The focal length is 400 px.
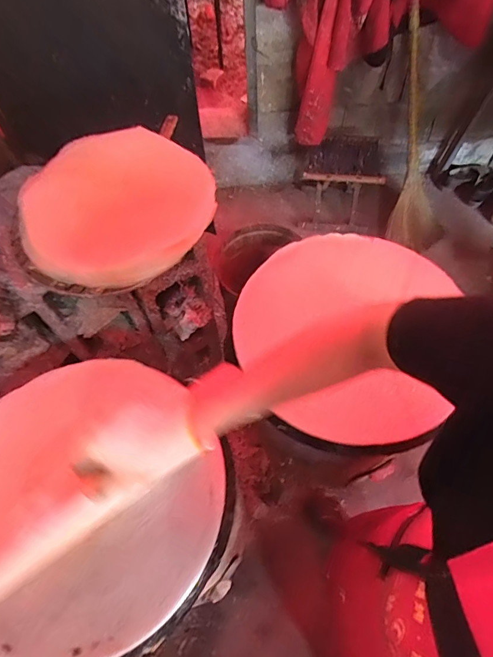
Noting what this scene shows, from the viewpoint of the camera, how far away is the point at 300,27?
1312mm

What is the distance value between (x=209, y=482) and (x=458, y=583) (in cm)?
33.5

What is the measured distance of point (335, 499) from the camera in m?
1.32

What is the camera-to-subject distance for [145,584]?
19.37 inches

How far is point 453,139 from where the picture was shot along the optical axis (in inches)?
76.31

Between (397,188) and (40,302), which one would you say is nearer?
(40,302)

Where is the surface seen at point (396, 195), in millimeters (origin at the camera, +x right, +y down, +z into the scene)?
(750, -665, 2021)

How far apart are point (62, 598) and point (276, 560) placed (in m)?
0.91

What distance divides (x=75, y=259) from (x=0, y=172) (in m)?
1.13

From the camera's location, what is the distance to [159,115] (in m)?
1.19

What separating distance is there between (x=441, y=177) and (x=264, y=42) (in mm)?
1070

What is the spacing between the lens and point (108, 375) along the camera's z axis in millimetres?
625

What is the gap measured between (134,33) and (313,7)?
0.59 meters

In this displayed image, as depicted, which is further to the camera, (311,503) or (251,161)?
(251,161)

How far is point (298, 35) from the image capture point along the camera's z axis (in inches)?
53.15

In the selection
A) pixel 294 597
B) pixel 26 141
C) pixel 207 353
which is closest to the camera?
pixel 294 597

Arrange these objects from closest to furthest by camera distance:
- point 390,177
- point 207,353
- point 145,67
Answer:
point 145,67 → point 207,353 → point 390,177

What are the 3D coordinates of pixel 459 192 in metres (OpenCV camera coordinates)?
(1.018, -0.647, 1.930)

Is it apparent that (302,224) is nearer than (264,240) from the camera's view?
No

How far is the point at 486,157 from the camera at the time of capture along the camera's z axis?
2067mm

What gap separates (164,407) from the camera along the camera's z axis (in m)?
0.60

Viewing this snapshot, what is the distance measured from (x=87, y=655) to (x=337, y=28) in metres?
1.66

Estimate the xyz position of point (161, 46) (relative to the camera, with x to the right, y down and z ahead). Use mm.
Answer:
(-203, -676, 979)
